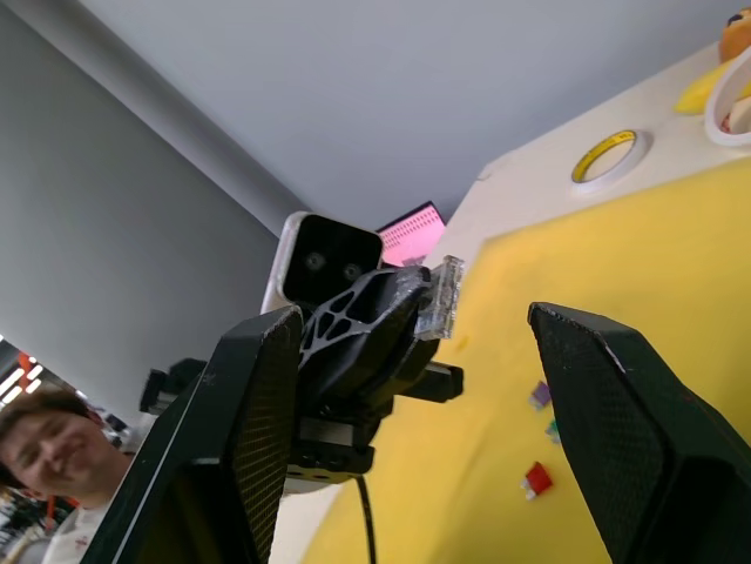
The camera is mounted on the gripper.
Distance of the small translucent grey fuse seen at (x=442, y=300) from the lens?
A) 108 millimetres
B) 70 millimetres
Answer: A)
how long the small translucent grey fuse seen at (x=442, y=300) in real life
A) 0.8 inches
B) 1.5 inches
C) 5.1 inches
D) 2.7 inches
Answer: A)
